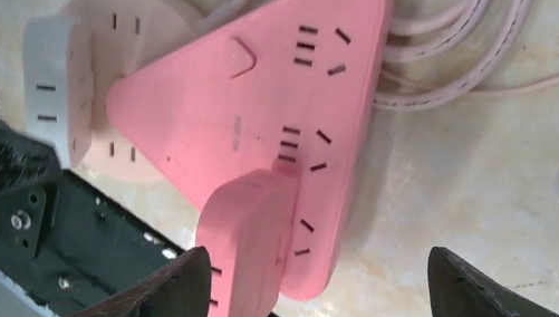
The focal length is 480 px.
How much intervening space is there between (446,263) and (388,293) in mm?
141

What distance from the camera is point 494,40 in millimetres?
202

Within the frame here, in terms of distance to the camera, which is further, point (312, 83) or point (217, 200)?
point (312, 83)

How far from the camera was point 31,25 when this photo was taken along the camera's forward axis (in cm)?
23.4

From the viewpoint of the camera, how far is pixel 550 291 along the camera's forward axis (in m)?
0.214

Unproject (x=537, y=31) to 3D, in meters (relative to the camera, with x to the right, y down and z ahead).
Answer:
(0.109, -0.053, 0.195)

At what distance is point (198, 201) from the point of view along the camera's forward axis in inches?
8.95

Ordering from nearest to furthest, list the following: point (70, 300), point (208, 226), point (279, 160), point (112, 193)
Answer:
point (208, 226), point (279, 160), point (112, 193), point (70, 300)

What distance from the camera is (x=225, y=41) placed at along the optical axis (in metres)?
0.204

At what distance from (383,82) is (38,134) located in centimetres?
16.9

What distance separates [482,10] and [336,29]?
65 mm

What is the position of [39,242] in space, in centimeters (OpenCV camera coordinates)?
(-17.3, 6.2, 36.8)

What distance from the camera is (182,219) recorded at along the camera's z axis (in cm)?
31.0

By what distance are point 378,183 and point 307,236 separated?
0.051 meters

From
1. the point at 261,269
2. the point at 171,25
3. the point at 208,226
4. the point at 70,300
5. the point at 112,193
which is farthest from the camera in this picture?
the point at 70,300

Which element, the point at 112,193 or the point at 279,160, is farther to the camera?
the point at 112,193

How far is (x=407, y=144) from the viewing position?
23.2 cm

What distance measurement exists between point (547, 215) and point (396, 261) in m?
0.078

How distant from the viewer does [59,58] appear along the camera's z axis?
234mm

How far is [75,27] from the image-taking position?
234 mm

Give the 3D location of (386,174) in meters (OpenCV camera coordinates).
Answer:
(0.055, 0.008, 0.240)

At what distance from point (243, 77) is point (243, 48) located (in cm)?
1.2

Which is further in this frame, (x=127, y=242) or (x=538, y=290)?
(x=127, y=242)
